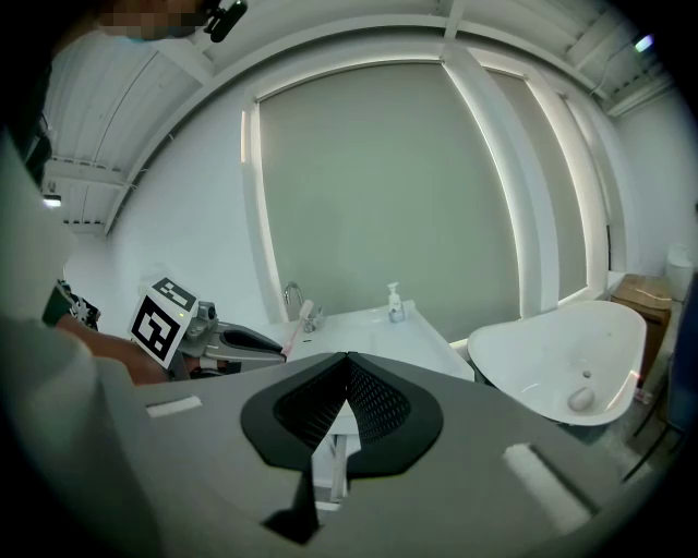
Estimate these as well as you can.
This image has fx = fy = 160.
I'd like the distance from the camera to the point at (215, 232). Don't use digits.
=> eighty-six centimetres
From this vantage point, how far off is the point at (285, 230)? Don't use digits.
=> ninety-six centimetres
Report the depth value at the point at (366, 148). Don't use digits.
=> eighty-five centimetres
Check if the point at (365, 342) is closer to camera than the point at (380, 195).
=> yes
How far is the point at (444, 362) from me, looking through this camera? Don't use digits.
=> thirty-five centimetres
